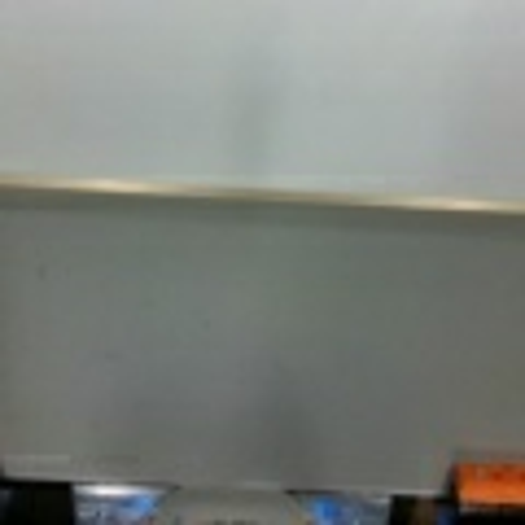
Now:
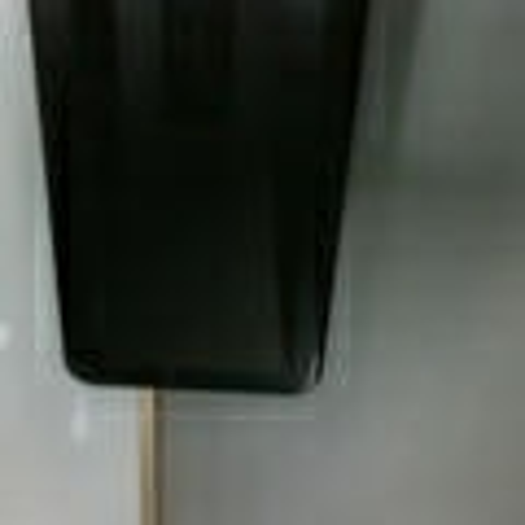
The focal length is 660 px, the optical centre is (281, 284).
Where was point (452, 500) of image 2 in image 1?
out of view
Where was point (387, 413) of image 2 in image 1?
out of view
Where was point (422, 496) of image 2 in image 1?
out of view
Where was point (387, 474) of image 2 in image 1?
out of view
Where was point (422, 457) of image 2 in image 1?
out of view
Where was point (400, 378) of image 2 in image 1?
out of view
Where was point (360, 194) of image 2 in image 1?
out of view
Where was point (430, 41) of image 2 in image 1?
out of view
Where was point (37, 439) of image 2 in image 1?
out of view
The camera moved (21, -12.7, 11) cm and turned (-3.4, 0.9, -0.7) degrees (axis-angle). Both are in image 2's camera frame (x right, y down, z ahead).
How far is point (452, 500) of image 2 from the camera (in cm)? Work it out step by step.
Same point in image 1: out of view, so can't triangulate
Depth ≈ 20.1 cm
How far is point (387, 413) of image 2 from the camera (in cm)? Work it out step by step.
Same point in image 1: out of view, so can't triangulate
Depth ≈ 18.6 cm
